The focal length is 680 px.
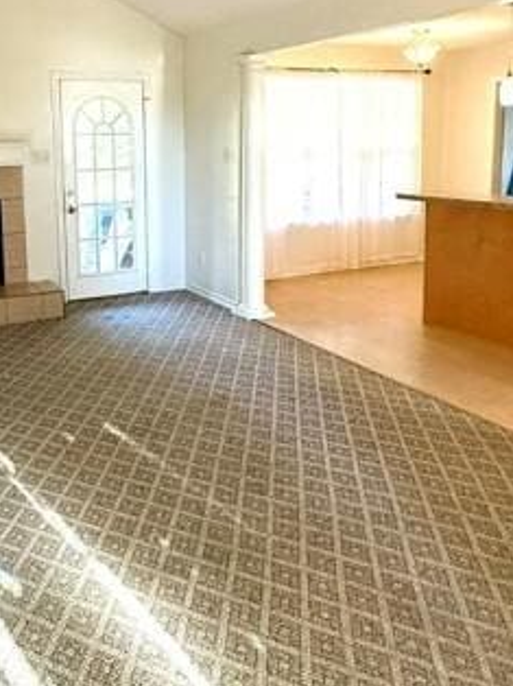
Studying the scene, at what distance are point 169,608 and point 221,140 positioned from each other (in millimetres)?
4295

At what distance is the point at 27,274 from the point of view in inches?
231

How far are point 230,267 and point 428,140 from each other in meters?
3.40

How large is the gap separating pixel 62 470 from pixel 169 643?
1.20 m

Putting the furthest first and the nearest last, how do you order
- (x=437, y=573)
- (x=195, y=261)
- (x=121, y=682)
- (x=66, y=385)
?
1. (x=195, y=261)
2. (x=66, y=385)
3. (x=437, y=573)
4. (x=121, y=682)

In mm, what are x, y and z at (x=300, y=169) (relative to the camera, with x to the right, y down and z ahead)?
(427, -1870, 7040)

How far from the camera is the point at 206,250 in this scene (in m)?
6.33

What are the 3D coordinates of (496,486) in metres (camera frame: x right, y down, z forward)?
(1.03, 0.58, 3.32)

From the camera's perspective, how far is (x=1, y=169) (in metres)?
5.46

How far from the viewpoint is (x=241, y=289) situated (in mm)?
5878

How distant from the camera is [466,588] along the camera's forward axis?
2636mm

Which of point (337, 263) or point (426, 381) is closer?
point (426, 381)

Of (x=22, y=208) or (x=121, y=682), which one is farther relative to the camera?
(x=22, y=208)

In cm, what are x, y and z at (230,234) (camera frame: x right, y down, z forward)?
(-26, -99, 592)

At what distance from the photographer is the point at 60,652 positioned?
2.20m

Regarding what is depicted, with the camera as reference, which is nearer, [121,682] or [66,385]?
[121,682]

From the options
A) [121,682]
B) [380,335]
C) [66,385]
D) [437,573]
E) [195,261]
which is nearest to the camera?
[121,682]

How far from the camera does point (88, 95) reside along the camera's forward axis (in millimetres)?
5741

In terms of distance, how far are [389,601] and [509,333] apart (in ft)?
10.5

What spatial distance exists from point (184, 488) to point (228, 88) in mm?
3721

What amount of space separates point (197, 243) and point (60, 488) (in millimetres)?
3754

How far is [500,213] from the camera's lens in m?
5.13

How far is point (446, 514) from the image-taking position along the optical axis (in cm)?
308
